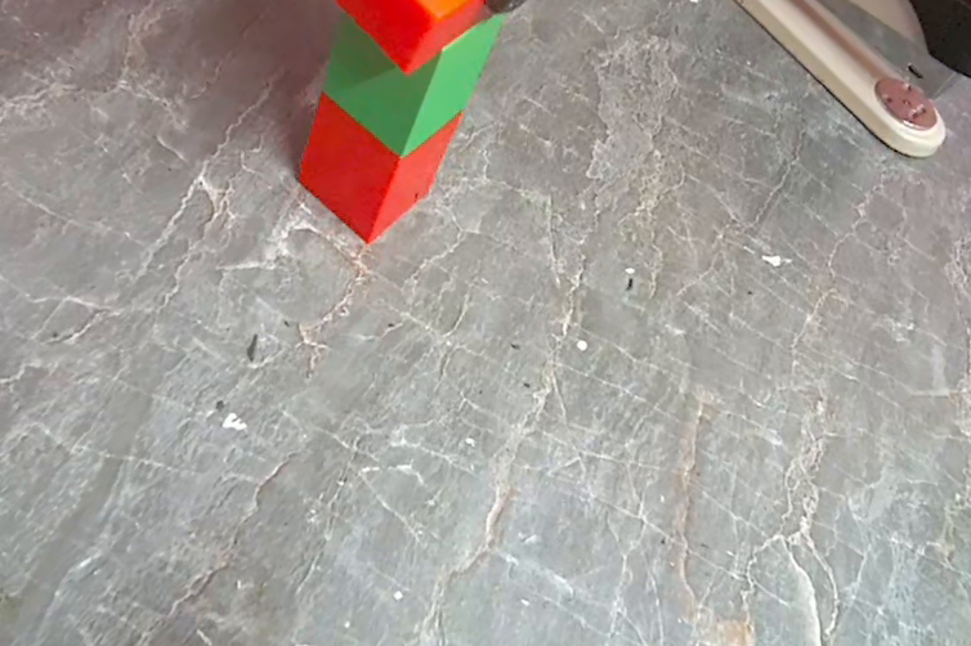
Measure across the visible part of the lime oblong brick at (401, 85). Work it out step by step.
True size: about 4.2 cm
Edges: (325, 87), (475, 85)
Size in the image = sqrt((475 - 325)^2 + (87 - 85)^2) = 150 px
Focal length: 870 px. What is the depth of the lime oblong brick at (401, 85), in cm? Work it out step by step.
Depth = focal length * true size / size in the image = 870 * 4.2 / 150 = 24.4 cm
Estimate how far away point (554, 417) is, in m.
0.258
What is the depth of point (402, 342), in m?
0.259
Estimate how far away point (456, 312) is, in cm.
27.0
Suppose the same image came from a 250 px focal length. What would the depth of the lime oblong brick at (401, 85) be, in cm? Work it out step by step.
Depth = focal length * true size / size in the image = 250 * 4.2 / 150 = 7.0 cm
